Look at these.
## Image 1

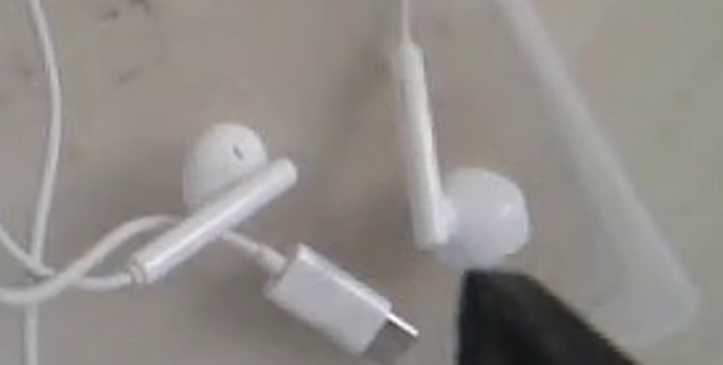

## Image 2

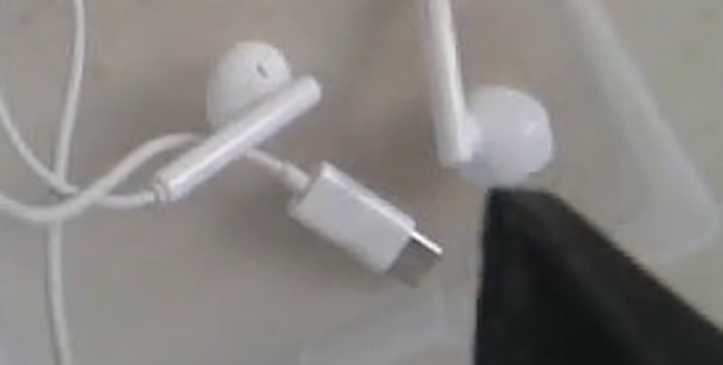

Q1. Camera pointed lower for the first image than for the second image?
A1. No.

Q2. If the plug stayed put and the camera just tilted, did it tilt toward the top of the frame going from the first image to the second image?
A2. No.

